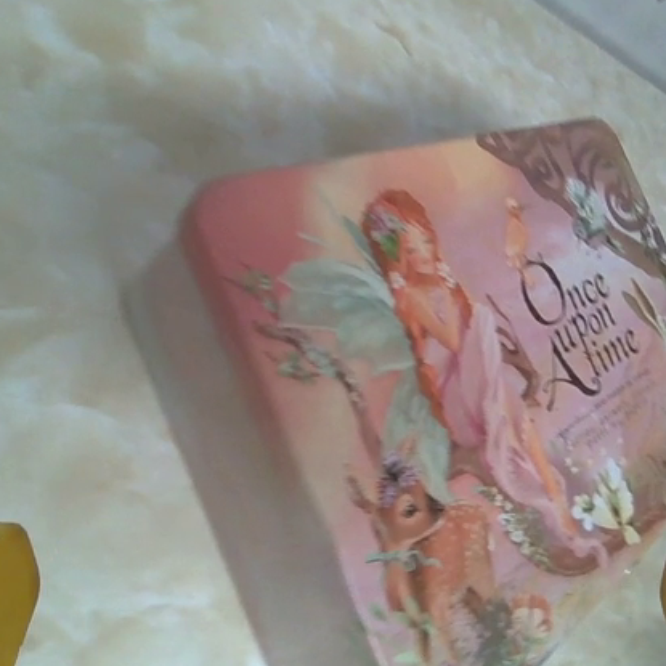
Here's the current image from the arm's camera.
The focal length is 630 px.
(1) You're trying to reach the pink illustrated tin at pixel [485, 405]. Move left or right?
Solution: Hmm, right.
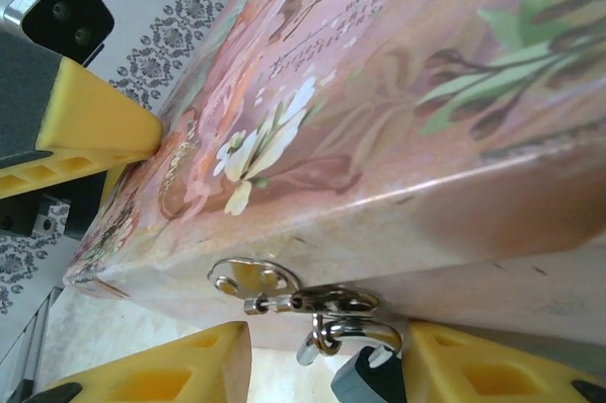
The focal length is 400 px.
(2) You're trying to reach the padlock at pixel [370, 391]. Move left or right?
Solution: Hmm, right.
